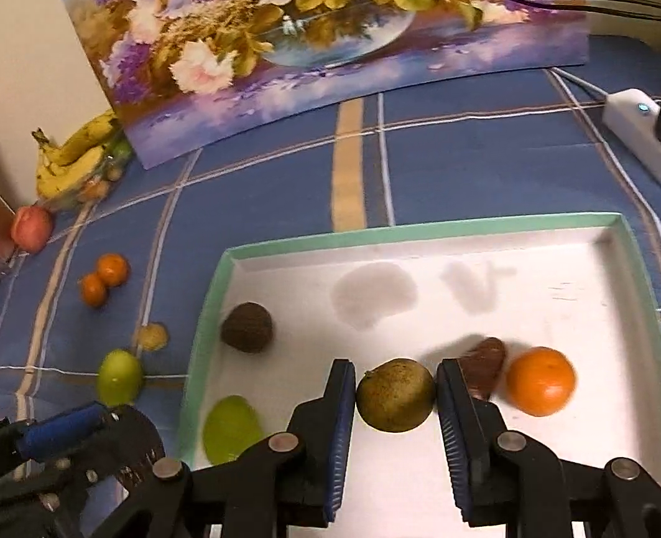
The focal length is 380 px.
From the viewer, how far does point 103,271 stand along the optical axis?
1.158 ft

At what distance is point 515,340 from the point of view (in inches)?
8.14

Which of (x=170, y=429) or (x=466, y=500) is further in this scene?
(x=170, y=429)

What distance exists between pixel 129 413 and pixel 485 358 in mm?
189

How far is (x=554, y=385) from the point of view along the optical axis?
0.520ft

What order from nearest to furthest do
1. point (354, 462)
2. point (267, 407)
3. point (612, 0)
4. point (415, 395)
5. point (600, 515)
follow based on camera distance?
1. point (600, 515)
2. point (415, 395)
3. point (354, 462)
4. point (267, 407)
5. point (612, 0)

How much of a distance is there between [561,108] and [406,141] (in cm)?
16.0

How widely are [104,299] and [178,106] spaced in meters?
0.242

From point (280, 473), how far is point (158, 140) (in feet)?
1.603

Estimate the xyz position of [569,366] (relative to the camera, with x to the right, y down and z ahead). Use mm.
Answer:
(121, 51, 163)

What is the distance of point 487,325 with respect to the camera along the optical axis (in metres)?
0.218

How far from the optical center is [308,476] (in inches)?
2.81

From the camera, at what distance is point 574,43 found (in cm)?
30.3

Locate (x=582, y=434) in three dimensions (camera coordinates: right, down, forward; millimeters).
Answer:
(136, 93, 163)

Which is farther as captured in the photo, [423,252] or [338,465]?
[423,252]

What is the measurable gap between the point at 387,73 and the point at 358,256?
0.749 feet

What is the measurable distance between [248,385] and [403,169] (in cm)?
20.8

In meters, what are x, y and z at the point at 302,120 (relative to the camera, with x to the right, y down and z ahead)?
(-0.035, -0.166, 0.408)

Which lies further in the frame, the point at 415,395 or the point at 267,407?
the point at 267,407

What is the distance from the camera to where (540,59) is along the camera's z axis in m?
0.327

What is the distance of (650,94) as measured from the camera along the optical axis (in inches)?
10.64

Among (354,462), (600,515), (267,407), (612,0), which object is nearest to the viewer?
(600,515)

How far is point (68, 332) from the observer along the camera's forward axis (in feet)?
1.205
